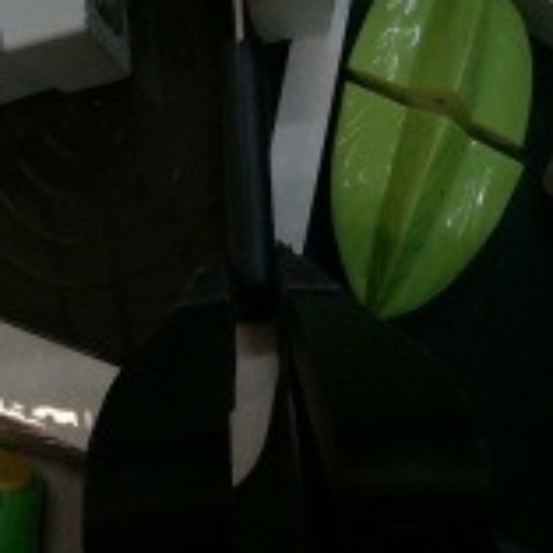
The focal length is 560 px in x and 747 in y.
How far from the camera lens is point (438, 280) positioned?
0.548 feet

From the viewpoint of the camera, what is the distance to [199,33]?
171mm

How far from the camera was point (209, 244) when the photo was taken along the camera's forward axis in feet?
0.56

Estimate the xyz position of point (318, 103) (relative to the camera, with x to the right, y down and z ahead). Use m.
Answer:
(0.013, -0.039, 0.168)

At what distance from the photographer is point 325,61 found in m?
0.17

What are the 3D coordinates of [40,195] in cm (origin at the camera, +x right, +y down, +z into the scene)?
(-7.7, -2.0, 17.4)

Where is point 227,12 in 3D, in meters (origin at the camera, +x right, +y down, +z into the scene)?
(-0.016, -0.062, 0.170)

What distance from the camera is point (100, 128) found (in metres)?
0.17

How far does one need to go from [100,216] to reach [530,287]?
13.9 cm

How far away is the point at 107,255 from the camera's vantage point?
17.3 centimetres

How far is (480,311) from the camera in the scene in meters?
0.18

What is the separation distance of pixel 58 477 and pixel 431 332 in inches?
5.20

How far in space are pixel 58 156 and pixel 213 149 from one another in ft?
0.17

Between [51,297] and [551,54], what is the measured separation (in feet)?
0.56

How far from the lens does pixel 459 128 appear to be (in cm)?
15.7

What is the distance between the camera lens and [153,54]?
0.563 ft

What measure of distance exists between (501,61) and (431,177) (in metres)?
0.03

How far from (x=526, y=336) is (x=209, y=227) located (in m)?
0.10
